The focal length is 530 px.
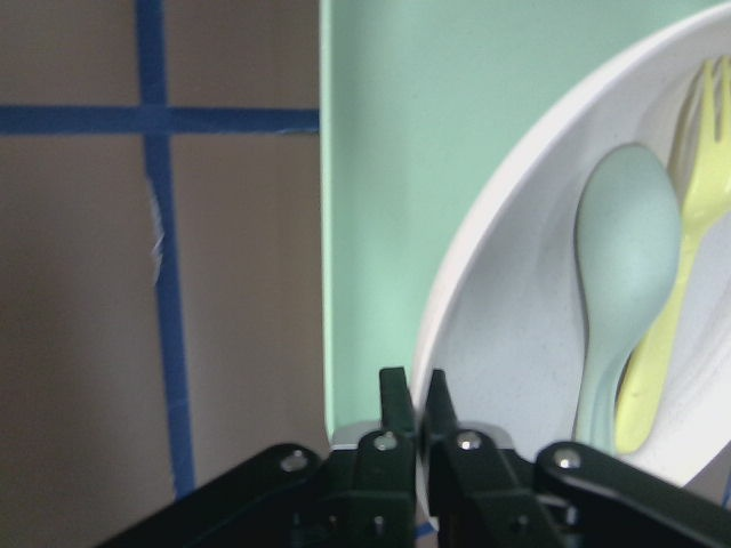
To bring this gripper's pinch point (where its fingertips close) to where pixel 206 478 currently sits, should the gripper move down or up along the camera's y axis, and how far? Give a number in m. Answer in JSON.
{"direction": "down", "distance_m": 0.056}

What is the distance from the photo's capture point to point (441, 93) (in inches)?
9.27

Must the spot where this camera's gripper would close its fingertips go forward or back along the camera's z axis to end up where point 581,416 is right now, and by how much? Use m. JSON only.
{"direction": "forward", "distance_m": 0.034}

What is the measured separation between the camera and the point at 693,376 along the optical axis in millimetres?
215

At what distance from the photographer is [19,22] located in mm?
172

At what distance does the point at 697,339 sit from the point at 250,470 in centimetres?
18.9

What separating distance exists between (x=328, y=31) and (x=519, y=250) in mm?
123

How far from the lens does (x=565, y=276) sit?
16.5 centimetres

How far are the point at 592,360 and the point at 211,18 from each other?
184 mm

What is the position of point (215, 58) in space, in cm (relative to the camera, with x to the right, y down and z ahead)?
(-6.0, -8.1, 20.1)

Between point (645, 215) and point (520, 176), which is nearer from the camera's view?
point (520, 176)

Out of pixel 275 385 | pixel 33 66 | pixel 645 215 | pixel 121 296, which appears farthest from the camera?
pixel 275 385

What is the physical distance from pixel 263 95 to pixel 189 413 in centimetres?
13.8

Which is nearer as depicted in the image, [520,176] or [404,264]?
[520,176]

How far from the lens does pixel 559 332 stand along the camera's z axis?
6.85 inches

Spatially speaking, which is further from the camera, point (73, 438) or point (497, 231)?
point (73, 438)

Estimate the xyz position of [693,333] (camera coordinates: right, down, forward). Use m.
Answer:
(0.126, 0.024, 0.211)

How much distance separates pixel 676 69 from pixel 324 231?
143 mm

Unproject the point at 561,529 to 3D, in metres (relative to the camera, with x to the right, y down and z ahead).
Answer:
(0.035, 0.048, 0.100)

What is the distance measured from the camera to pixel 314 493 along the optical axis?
10.4cm

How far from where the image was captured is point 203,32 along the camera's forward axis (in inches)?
7.78

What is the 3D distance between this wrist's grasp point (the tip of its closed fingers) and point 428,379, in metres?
0.020

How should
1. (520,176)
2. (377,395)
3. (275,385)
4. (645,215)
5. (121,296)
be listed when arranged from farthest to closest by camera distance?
(377,395)
(275,385)
(121,296)
(645,215)
(520,176)

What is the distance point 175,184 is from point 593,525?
0.586 ft

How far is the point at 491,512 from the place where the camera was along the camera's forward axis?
0.272 feet

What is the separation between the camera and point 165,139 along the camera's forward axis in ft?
0.656

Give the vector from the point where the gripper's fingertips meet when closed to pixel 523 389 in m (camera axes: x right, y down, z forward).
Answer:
(0.038, 0.000, 0.018)
